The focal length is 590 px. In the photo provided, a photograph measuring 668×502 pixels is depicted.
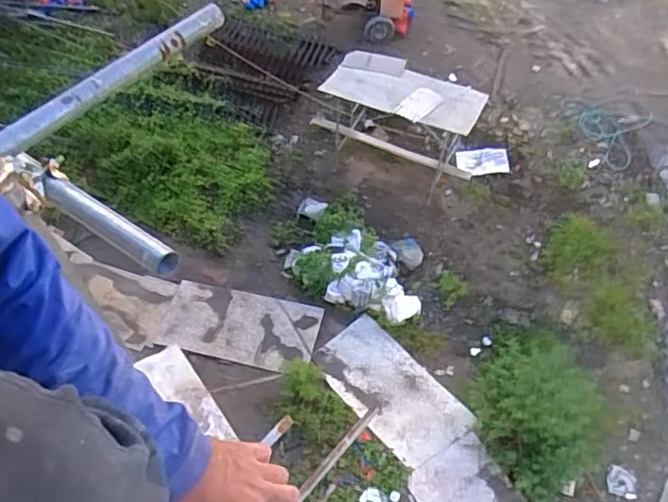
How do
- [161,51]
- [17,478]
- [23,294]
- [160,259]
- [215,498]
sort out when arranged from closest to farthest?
[17,478] < [23,294] < [215,498] < [160,259] < [161,51]

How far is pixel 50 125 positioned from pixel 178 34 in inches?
12.30

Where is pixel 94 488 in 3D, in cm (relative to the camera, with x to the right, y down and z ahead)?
(-8.8, 8.7, 21.9)

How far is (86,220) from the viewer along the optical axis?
3.193 feet

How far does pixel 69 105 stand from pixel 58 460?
97.1 centimetres

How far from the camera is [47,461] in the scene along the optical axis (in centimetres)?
20.7

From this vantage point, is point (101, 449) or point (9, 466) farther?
point (101, 449)

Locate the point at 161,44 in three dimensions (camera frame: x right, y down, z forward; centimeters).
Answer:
(-33.4, -40.0, 115.2)

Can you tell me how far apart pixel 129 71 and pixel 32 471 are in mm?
1045

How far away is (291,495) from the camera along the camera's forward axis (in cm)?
55.7

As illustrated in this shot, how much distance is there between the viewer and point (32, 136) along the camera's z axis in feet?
3.368

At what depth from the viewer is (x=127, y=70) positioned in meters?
1.114

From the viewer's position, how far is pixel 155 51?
1155 millimetres

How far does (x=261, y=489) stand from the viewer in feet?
1.768

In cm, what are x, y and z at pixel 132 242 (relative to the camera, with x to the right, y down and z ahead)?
(-31.9, -1.4, 93.9)

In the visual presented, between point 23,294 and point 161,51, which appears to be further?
point 161,51

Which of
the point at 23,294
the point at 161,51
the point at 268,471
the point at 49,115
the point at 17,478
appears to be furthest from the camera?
the point at 161,51

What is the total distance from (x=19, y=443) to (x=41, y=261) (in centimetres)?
25.5

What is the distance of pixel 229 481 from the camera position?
522mm

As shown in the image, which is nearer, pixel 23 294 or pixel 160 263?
pixel 23 294

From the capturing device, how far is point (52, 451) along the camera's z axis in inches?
8.31

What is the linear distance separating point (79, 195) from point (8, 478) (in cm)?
88.5
